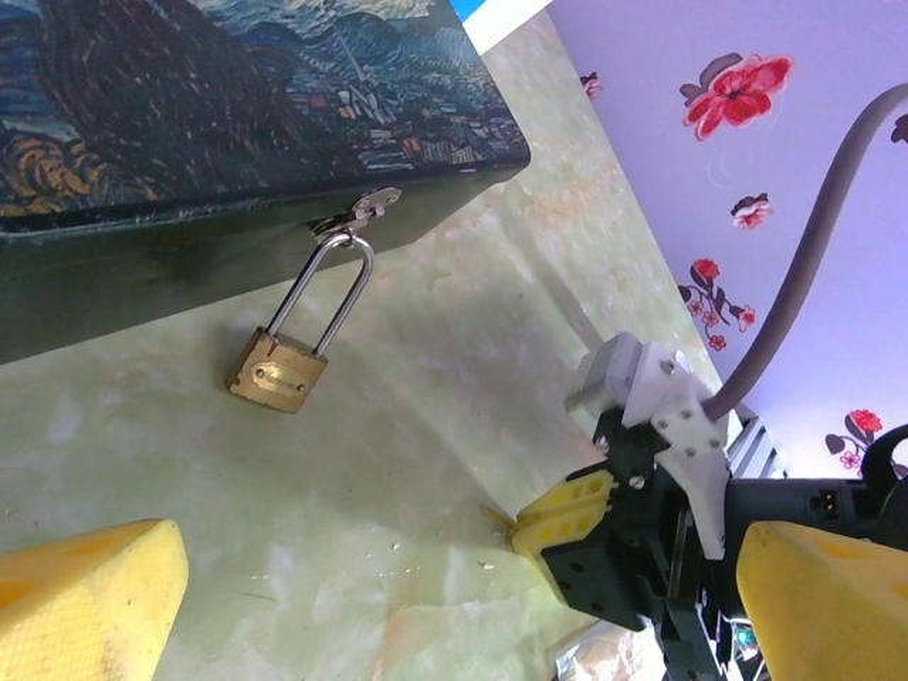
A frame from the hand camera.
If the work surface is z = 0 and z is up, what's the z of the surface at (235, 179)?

About 0.086 m

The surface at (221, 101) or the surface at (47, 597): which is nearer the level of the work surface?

The surface at (221, 101)

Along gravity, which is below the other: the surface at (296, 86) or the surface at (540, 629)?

The surface at (540, 629)

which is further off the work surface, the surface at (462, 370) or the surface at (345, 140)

The surface at (345, 140)

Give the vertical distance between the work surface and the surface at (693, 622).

About 0.099 m

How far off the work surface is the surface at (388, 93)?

About 0.086 m

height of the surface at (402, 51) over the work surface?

About 0.086 m

